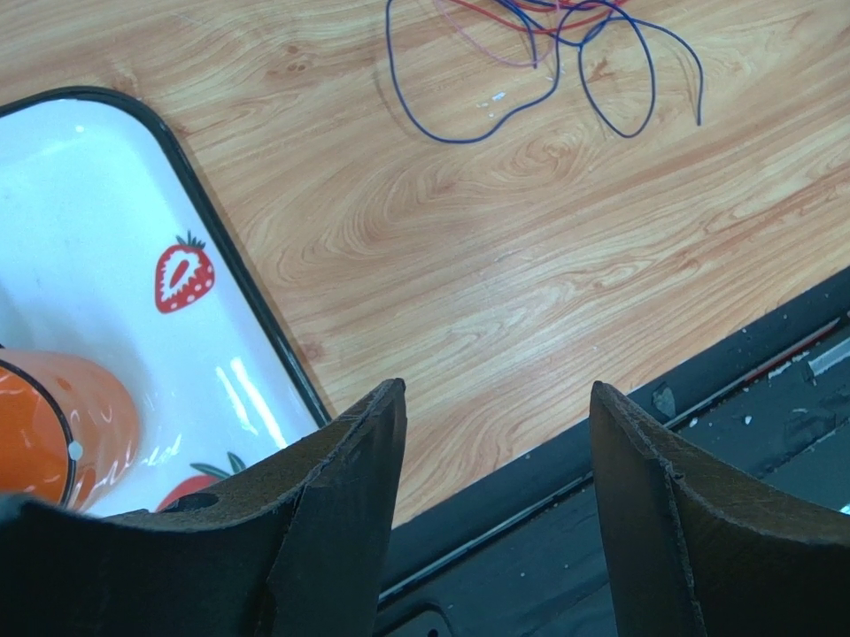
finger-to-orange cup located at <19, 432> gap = 0.276 m.
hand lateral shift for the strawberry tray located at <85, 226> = 0.219 m left.
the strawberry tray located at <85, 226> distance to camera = 0.299 m.
